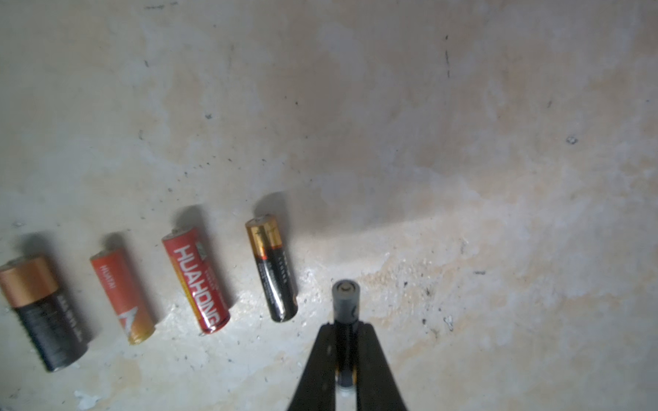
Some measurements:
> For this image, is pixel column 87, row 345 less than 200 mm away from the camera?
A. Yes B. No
A
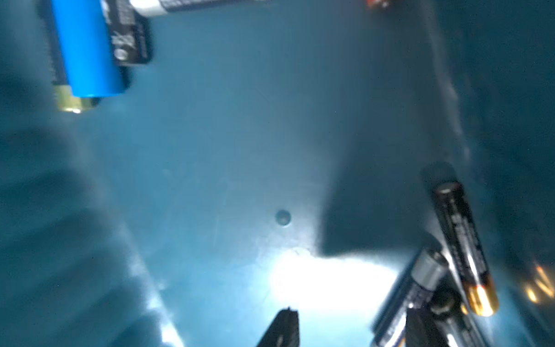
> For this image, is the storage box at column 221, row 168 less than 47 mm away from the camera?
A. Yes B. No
B
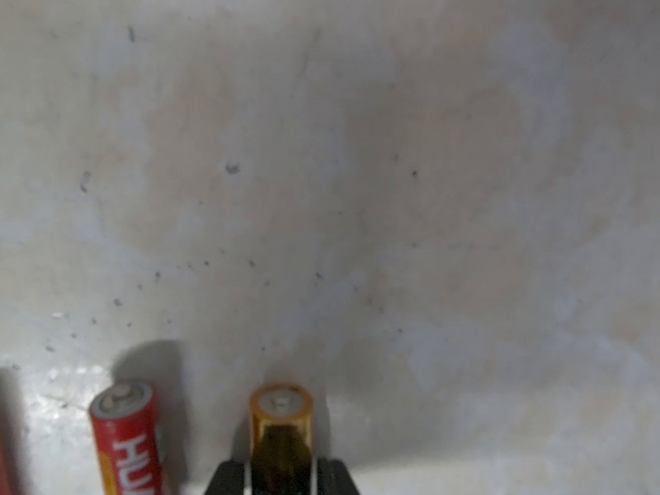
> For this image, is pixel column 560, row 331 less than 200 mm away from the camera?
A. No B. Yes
B
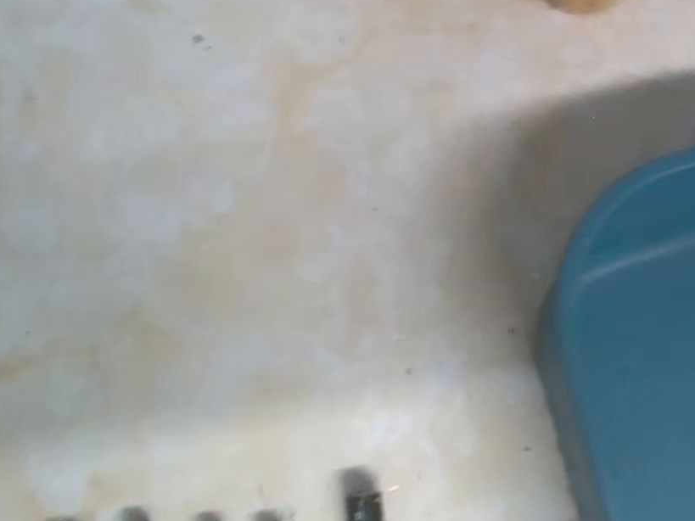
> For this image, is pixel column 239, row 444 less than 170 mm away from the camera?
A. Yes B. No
B
